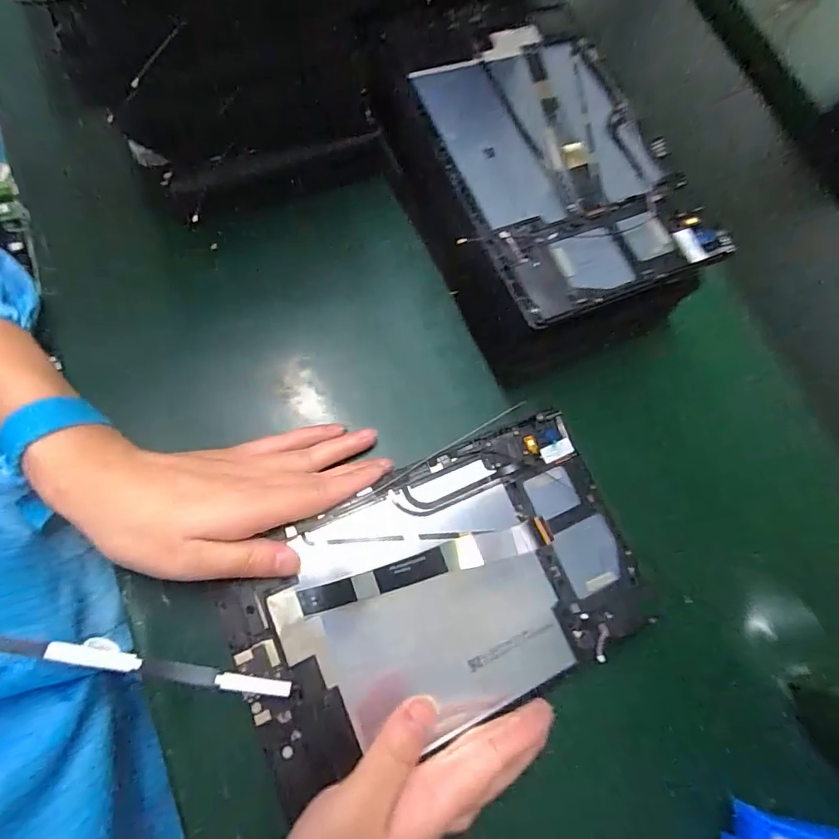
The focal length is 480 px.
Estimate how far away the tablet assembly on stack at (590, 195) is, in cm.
31.5
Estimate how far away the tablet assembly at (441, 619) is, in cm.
28.4
